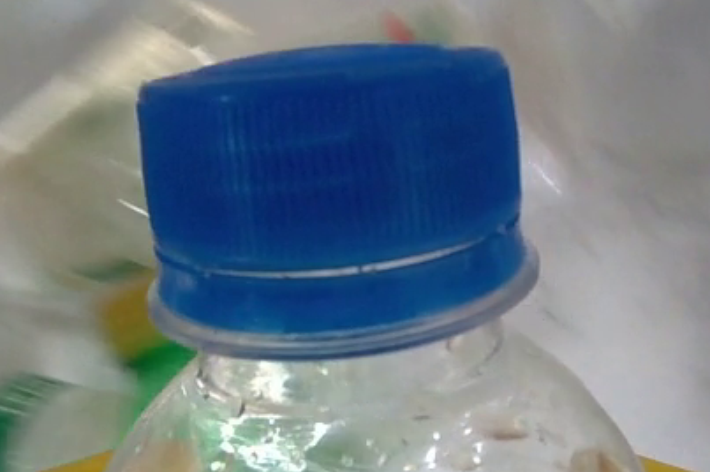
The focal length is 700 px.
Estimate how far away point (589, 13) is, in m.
0.18
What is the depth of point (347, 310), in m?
0.06
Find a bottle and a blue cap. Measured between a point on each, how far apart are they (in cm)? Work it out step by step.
Bottle: pixel (363, 457), depth ~ 6.9 cm
Blue cap: pixel (335, 198), depth ~ 6.1 cm
Offset in the image plane ~ 2.6 cm
Depth offset = 6.9 - 6.1 = 0.8 cm
Straight-line distance = sqrt(offset in the image plane**2 + depth offset**2) = sqrt(2.6**2 + 0.8**2) = 2.7 cm
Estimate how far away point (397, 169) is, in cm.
6.2
